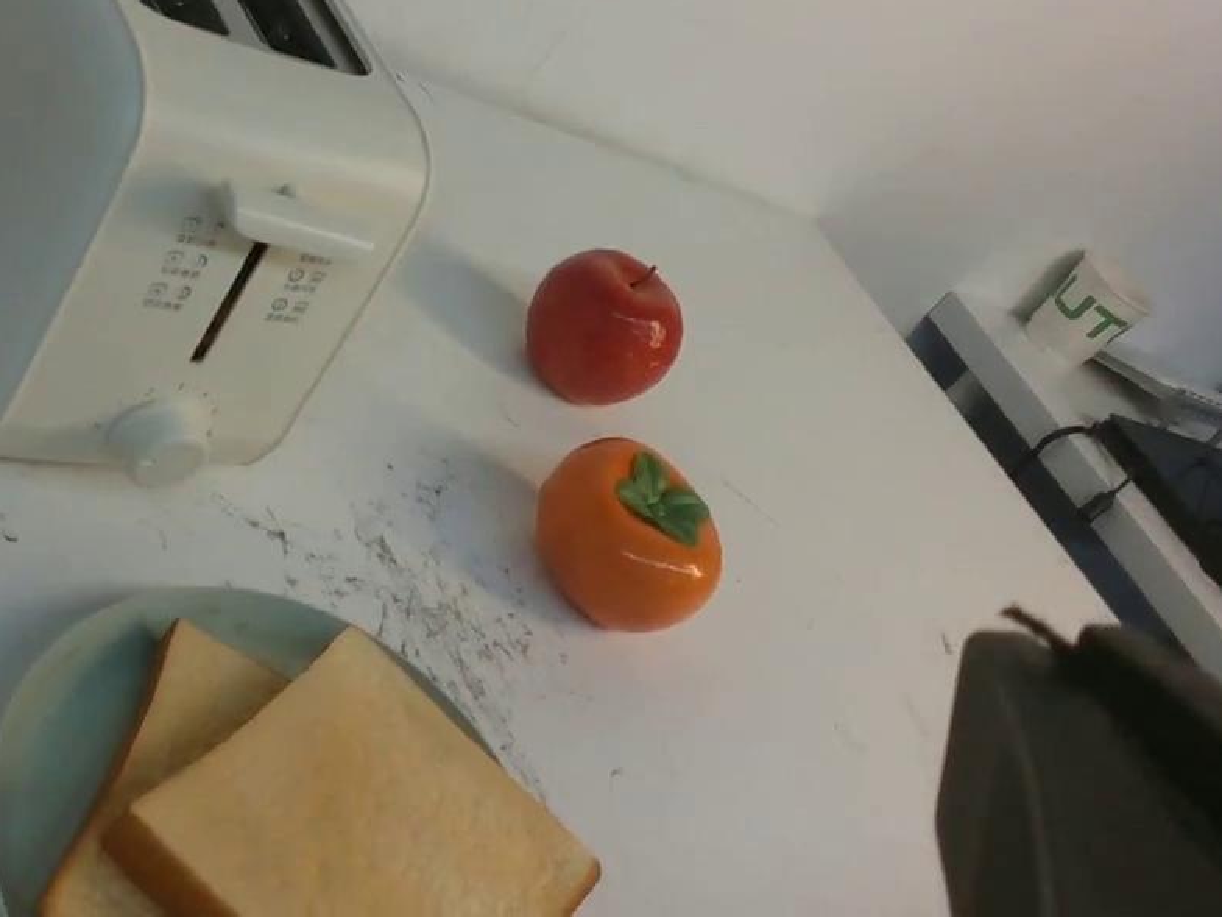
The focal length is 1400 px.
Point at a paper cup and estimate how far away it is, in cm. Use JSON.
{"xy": [1079, 308], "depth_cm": 134.8}
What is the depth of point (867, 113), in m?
1.134
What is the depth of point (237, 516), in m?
0.536
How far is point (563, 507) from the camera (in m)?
0.599
